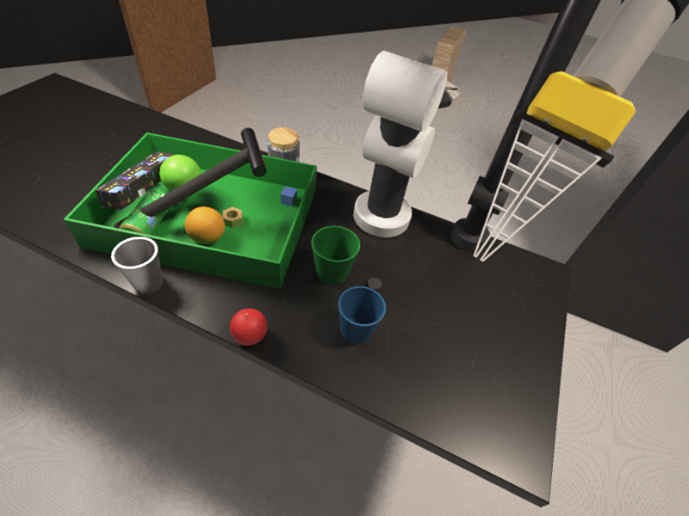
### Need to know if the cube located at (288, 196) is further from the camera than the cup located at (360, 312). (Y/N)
Y

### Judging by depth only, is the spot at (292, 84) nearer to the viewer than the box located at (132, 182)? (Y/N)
N

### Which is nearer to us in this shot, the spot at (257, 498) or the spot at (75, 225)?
the spot at (75, 225)

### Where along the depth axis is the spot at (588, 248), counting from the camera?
141.4 cm

